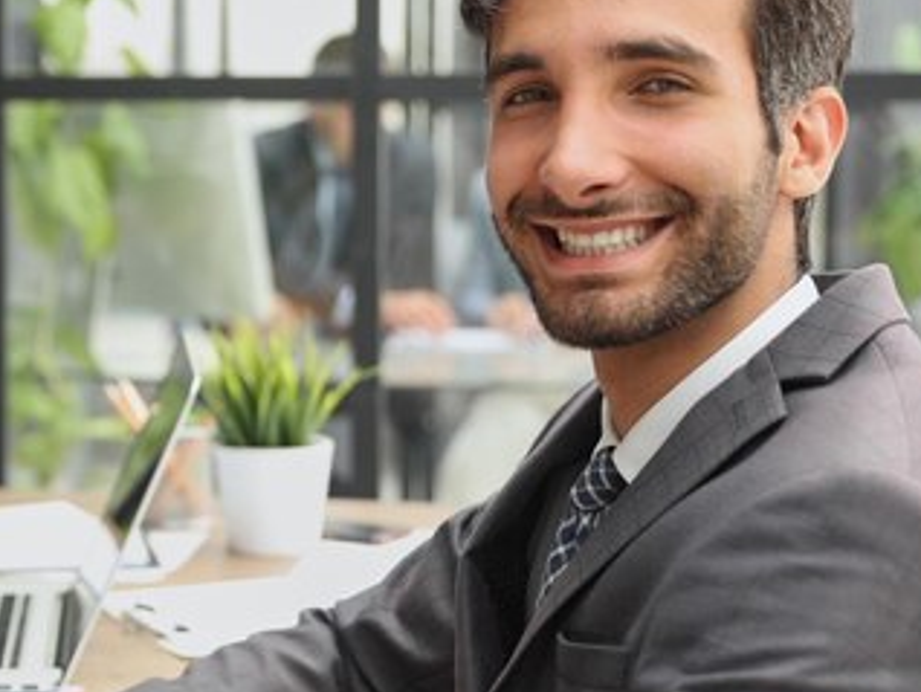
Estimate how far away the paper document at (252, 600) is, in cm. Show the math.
Opposite edges: (107, 611), (428, 530)
Physical span ≈ 37.0 cm
Span in the image = √((428 - 107)² + (611 - 530)²) = 331 px
Focal length ≈ 1990 px
Distance from the camera = focal length · physical span / span in the image = 1990 · 37.0 / 331 = 222.4 cm
